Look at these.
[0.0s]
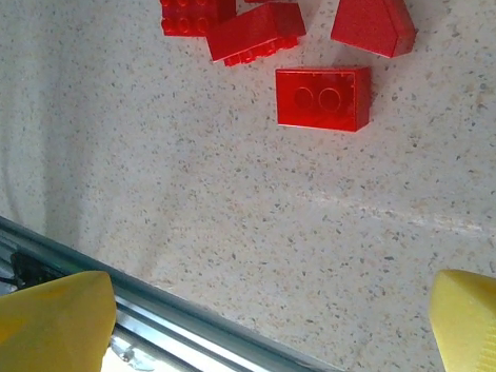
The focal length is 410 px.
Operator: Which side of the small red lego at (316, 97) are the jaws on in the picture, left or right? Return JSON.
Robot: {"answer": "left"}
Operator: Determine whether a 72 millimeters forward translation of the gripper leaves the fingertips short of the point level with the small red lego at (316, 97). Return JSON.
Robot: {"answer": true}
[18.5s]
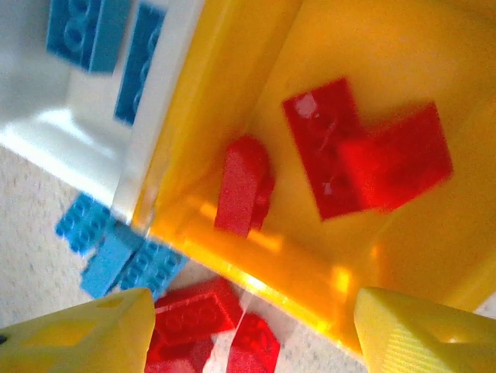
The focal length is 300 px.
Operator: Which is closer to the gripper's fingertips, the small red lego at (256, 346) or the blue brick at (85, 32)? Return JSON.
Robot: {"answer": "small red lego"}
